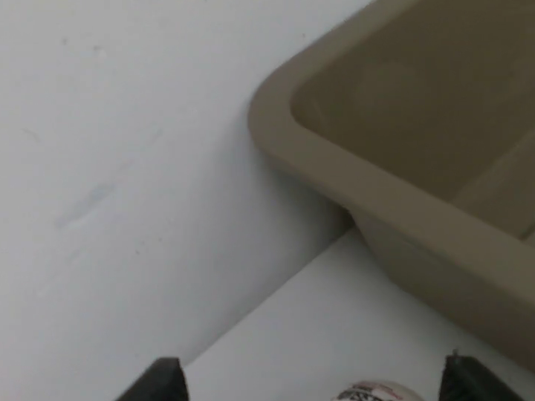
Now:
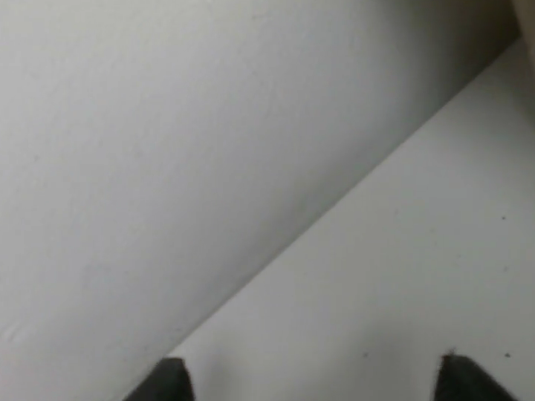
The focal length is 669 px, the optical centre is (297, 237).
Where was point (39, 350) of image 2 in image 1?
[186, 306]
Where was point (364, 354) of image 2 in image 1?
[359, 316]
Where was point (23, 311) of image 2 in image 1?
[184, 281]
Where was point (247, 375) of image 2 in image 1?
[293, 329]
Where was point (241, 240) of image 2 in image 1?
[288, 255]
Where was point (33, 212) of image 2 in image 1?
[199, 227]
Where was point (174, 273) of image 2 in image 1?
[253, 271]
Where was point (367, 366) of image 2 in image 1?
[361, 322]
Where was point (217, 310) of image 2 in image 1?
[271, 299]
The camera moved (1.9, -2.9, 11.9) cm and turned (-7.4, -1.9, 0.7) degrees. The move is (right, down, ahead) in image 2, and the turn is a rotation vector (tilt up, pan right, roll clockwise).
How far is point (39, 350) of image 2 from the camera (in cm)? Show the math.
In image 1: (186, 306)
Lens distortion: small
Without the rotation = (186, 306) rotated by (7.4, 1.9, -0.7) degrees = (210, 220)
Disparity in x = 210 - 39 = 171 px
Pixels from centre = 210 - 297 = -87 px
Depth = (focal length * move right - pixels from centre * move ahead) / disparity = (669 * 1.9 - (-87) * 11.9) / 171 = (1271.1 - (-1035.3)) / 171 = 2306.4 / 171 = 13.5 cm
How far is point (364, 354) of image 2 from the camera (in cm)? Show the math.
In image 1: (359, 316)
Lens distortion: small
Without the rotation = (359, 316) rotated by (7.4, 1.9, -0.7) degrees = (381, 228)
Disparity in y = 228 - 354 = -126 px
Pixels from centre = 228 - 237 = -9 px
Depth = (focal length * move down - pixels from centre * move ahead) / disparity = (669 * (-2.9) - (-9) * 11.9) / (-126) = (-1940.1 - (-107.1)) / (-126) = -1833 / (-126) = 14.5 cm
